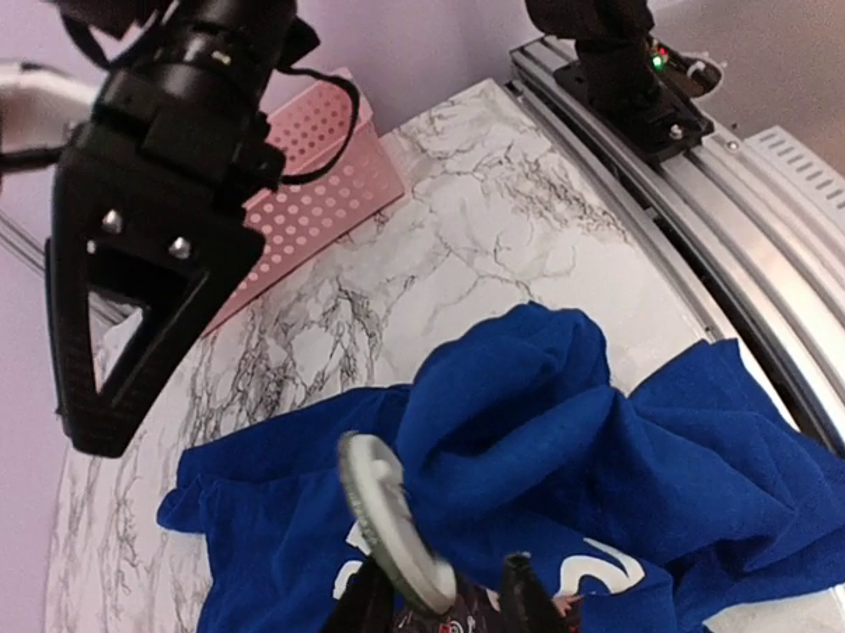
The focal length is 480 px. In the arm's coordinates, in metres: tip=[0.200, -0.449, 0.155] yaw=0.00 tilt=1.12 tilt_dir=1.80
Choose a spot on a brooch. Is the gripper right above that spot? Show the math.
Brooch: at (386, 510)
Where the gripper would land: (446, 576)
Offset right in the image ≈ -0.002 m
Offset up in the image ≈ 0.010 m
Image right, in the arm's axes = (cos(yaw), sin(yaw)) = (cos(0.00), sin(0.00)) = (1.000, 0.000)
Image up, in the arm's axes = (-sin(yaw), cos(yaw)) = (0.000, 1.000)
Move = offset right · image right + offset up · image up = -0.002 · (1.000, 0.000) + 0.010 · (0.000, 1.000) = (-0.002, 0.010) m
Target = tip + move = (0.200, -0.449) + (-0.002, 0.010) = (0.198, -0.439) m
Distance to move = √((-0.002)² + 0.010²) = 0.010 m
Lined up (within 0.02 m)? 0.010 < 0.02, so yes
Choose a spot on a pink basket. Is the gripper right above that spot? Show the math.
Pink basket: at (300, 198)
Where the gripper would land: (446, 576)
Offset right in the image ≈ -0.171 m
Offset up in the image ≈ 0.308 m
Image right, in the arm's axes = (cos(yaw), sin(yaw)) = (cos(0.00), sin(0.00)) = (1.000, 0.000)
Image up, in the arm's axes = (-sin(yaw), cos(yaw)) = (0.000, 1.000)
Move = offset right · image right + offset up · image up = -0.171 · (1.000, 0.000) + 0.308 · (0.000, 1.000) = (-0.171, 0.308) m
Target = tip + move = (0.200, -0.449) + (-0.171, 0.308) = (0.029, -0.141) m
Distance to move = √((-0.171)² + 0.308²) = 0.352 m
Lined up (within 0.02 m)? 0.352 ≥ 0.02, so no
